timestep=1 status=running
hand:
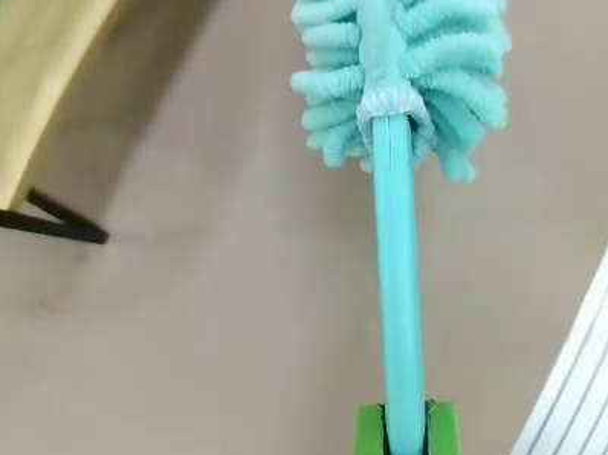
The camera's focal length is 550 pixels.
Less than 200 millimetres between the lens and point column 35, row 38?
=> no
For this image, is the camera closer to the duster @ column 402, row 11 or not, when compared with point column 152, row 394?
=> yes
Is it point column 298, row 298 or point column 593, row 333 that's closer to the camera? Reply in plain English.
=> From the camera's viewpoint, the closer of point column 298, row 298 and point column 593, row 333 is point column 298, row 298.
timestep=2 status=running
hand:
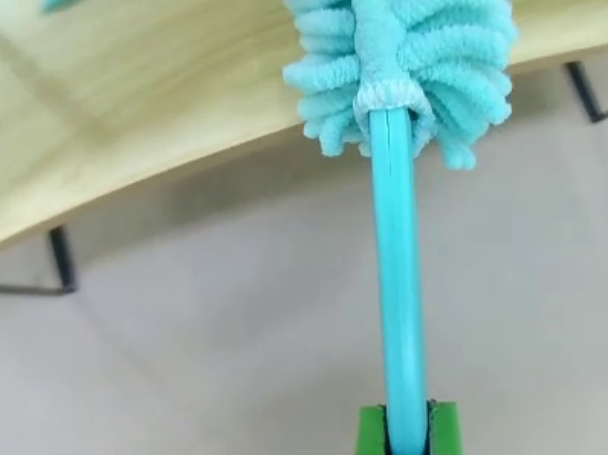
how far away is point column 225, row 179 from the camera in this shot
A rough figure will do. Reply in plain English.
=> The z-distance from the camera to point column 225, row 179 is 375 millimetres.
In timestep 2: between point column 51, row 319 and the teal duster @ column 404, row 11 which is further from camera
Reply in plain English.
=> Comparing the teal duster @ column 404, row 11 and point column 51, row 319, the more distant object is point column 51, row 319.
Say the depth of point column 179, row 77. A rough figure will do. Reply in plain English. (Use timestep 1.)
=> The estimated depth of point column 179, row 77 from the camera is 481 millimetres.
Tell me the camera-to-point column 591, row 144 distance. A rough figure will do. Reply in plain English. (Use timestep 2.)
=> The camera is separated from point column 591, row 144 by 360 millimetres.
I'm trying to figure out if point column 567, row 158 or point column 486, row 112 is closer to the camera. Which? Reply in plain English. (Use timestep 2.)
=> Measured from the camera, the closer of point column 567, row 158 and point column 486, row 112 is point column 486, row 112.
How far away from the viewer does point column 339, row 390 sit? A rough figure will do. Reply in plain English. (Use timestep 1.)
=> From the lens, point column 339, row 390 is about 441 millimetres away.
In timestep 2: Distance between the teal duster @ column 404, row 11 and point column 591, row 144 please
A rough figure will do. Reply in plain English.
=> From the teal duster @ column 404, row 11 to point column 591, row 144 it is 294 millimetres.
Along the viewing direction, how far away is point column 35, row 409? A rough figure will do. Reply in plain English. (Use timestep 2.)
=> Looking through the camera, point column 35, row 409 is about 364 millimetres away.
